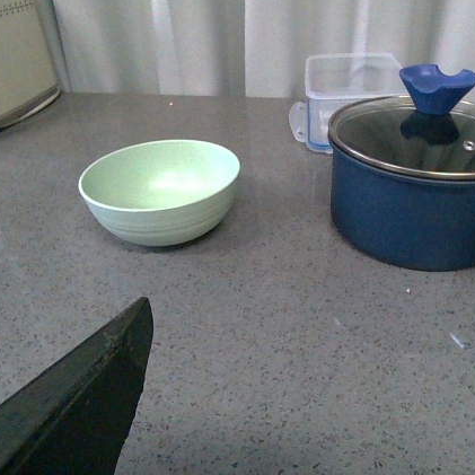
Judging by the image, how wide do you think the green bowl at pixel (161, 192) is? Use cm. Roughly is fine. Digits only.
12

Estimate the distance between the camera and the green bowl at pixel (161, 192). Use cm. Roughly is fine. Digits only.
43

